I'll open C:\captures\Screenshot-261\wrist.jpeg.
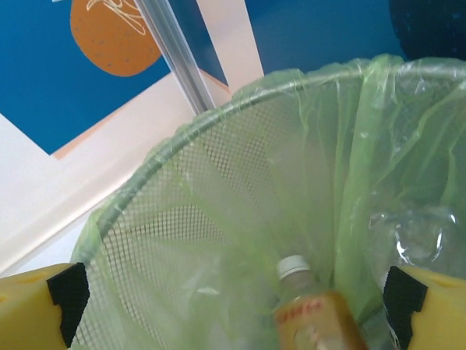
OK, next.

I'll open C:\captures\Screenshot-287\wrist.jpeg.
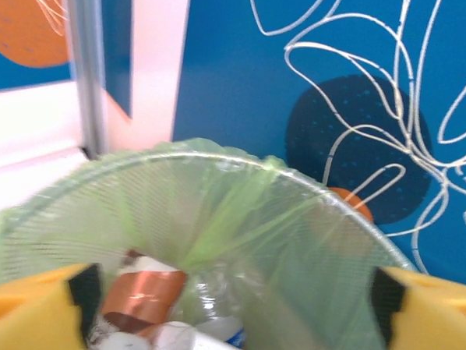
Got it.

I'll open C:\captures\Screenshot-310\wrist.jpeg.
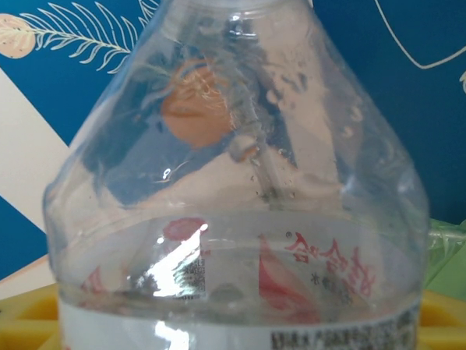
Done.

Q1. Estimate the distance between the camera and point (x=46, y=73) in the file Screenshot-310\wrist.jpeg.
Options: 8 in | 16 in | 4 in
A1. 16 in

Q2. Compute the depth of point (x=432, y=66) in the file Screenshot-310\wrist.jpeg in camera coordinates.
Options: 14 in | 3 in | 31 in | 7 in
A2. 7 in

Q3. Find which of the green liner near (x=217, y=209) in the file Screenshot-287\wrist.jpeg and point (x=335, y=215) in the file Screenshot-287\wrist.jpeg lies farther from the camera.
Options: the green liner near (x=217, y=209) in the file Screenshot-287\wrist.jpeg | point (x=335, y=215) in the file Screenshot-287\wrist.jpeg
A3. the green liner near (x=217, y=209) in the file Screenshot-287\wrist.jpeg

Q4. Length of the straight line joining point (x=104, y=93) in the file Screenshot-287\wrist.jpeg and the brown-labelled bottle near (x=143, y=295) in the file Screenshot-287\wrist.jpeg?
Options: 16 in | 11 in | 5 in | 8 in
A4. 16 in

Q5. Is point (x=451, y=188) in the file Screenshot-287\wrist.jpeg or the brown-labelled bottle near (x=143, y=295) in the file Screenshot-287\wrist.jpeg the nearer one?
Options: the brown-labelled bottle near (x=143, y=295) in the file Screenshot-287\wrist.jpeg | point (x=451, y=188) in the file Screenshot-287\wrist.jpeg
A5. point (x=451, y=188) in the file Screenshot-287\wrist.jpeg

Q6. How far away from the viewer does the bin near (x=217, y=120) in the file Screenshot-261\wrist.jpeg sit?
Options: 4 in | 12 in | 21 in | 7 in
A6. 7 in

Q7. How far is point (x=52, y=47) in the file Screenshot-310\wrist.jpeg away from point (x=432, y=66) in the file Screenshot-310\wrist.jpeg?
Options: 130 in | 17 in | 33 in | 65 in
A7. 17 in

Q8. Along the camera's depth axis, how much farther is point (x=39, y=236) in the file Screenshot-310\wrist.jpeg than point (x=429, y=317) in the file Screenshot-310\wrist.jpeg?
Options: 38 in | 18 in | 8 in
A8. 18 in

